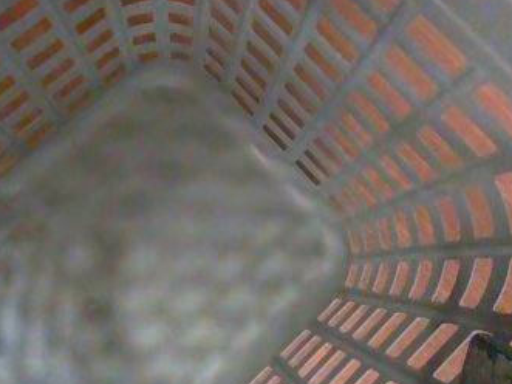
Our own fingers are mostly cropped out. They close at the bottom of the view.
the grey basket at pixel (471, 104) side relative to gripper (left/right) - right
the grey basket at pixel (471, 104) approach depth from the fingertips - 11.6 cm
